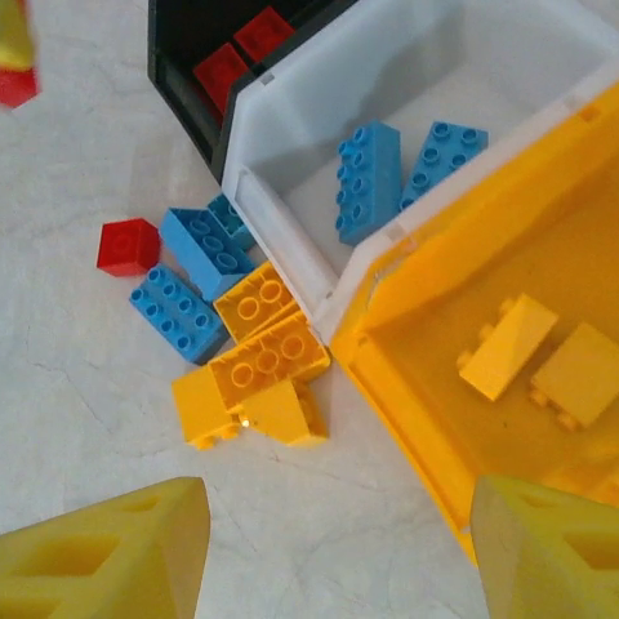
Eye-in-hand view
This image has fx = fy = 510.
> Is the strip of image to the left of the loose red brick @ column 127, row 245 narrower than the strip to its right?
yes
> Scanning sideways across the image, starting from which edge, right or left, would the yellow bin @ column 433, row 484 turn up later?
left
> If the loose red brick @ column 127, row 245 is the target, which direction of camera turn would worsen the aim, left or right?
right
